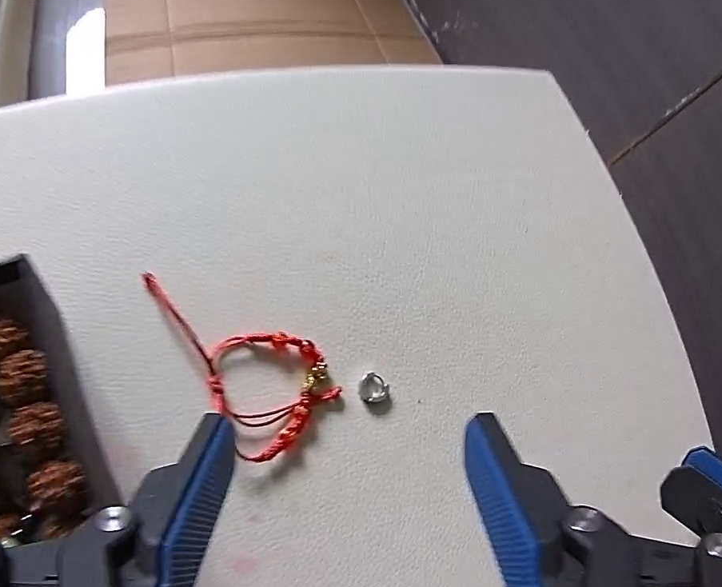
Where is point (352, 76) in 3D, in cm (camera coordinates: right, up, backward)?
(-0.5, 13.0, -27.5)

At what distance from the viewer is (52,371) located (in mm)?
122

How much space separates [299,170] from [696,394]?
29.6cm

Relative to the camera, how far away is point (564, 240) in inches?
11.15

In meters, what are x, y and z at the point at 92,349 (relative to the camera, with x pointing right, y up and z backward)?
(-0.109, -0.023, -0.179)

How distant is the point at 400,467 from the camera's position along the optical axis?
20.6 centimetres

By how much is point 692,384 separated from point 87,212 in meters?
0.376

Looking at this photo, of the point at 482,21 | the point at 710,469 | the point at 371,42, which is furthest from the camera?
the point at 371,42

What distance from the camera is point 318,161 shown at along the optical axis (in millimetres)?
245

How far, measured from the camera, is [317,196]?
0.238 meters

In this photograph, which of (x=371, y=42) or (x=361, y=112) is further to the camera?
(x=371, y=42)

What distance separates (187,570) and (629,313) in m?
0.292

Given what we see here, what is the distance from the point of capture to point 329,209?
0.238 metres

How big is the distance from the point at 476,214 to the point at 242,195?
128 millimetres

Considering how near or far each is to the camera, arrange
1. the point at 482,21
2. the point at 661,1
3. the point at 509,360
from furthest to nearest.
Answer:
1. the point at 482,21
2. the point at 661,1
3. the point at 509,360

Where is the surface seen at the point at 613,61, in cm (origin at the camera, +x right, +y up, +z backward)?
(38.5, 35.1, -61.5)

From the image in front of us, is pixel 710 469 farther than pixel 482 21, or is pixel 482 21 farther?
pixel 482 21

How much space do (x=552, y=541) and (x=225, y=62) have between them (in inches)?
35.65

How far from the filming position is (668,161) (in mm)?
583

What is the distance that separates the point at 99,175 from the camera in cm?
20.3

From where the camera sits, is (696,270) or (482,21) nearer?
(696,270)

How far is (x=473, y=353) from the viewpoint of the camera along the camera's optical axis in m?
0.237

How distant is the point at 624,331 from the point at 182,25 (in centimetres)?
90.4
